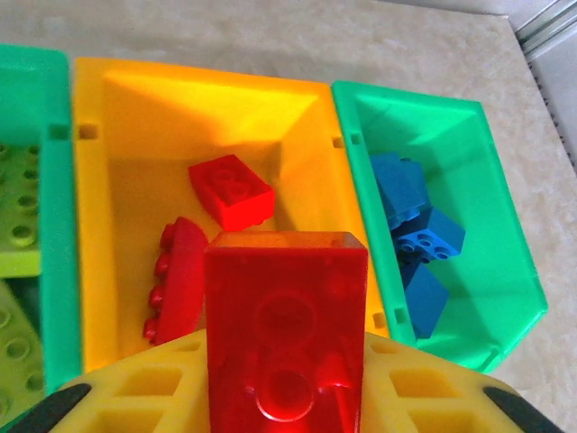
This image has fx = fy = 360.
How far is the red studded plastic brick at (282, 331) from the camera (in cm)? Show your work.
Physical span: about 2.9 cm
Opposite edges: (206, 331), (364, 331)
Span in the image = 364 - 206 = 158 px
Depth = focal length * physical span / span in the image = 360 * 2.9 / 158 = 6.6 cm
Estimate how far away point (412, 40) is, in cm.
35.9
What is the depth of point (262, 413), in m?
0.067
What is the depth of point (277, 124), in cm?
20.0
